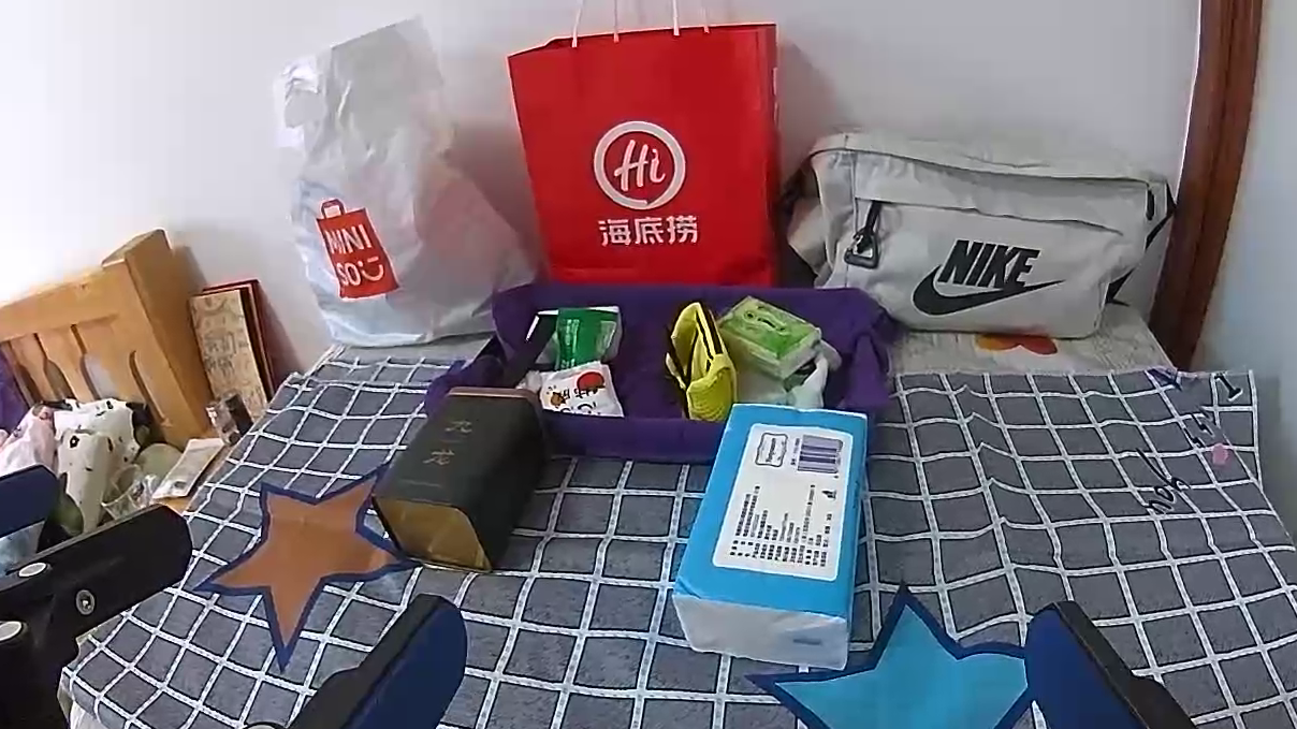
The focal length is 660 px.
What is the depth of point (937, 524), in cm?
42.3
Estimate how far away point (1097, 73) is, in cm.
57.8
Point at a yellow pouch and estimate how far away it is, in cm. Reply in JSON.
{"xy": [712, 396], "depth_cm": 45.8}
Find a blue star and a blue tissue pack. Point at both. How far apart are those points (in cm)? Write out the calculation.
Blue star: pixel (915, 726), depth ≈ 30.7 cm
Blue tissue pack: pixel (766, 576), depth ≈ 32.9 cm
Offset in the image plane ≈ 11.0 cm
Depth offset = 32.9 − 30.7 = 2.2 cm
Total distance = √(offset in the image plane² + depth offset²) = √(11.0² + 2.2²) = 11.2 cm
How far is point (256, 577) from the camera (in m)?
0.389
